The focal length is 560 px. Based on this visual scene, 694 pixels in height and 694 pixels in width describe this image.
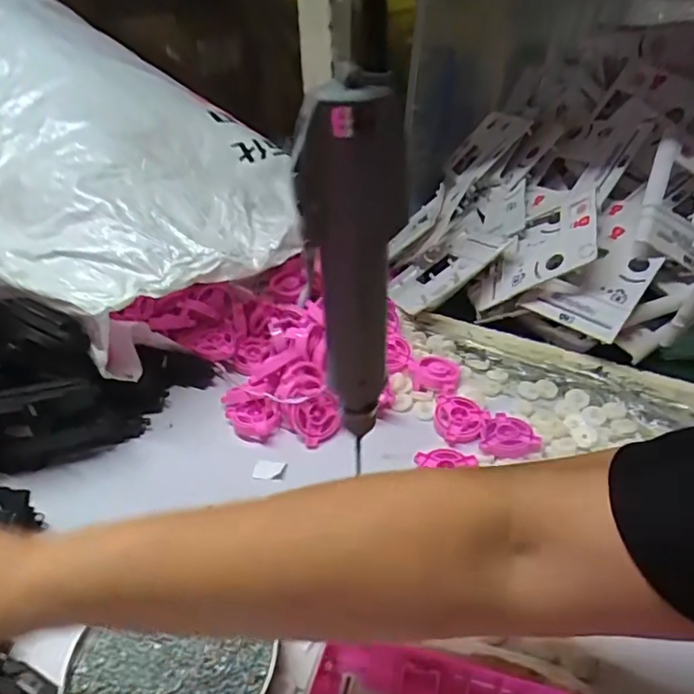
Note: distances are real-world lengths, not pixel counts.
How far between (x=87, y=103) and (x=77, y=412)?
386 mm

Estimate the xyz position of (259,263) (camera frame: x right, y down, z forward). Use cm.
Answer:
(-9.5, -9.0, 60.8)

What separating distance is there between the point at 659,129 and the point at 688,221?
0.495ft

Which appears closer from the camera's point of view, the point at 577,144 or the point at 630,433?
the point at 630,433

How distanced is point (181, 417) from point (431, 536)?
0.38 metres

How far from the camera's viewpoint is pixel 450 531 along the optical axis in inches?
10.50

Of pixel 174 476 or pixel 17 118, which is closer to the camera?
pixel 174 476

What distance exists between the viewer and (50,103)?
2.142ft

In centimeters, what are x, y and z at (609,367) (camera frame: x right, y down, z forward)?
(27.9, 2.1, 59.7)

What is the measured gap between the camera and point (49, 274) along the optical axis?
0.54 meters

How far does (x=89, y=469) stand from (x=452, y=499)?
398 millimetres

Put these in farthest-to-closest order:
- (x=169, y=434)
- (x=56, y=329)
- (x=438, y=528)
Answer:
(x=169, y=434) → (x=56, y=329) → (x=438, y=528)

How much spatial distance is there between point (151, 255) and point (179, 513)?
0.35 meters

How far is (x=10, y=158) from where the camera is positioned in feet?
2.05

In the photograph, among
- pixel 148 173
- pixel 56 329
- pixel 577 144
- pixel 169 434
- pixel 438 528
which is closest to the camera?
pixel 438 528

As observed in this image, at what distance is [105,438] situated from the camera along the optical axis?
1.785ft

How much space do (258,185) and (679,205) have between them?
501 mm

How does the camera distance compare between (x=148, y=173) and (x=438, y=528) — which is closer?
(x=438, y=528)

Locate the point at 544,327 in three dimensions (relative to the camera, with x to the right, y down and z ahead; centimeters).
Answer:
(22.9, -2.3, 65.3)

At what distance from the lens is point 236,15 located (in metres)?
0.91

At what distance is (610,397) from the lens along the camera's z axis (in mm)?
568

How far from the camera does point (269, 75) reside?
3.199ft

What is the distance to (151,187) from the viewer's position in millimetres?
623
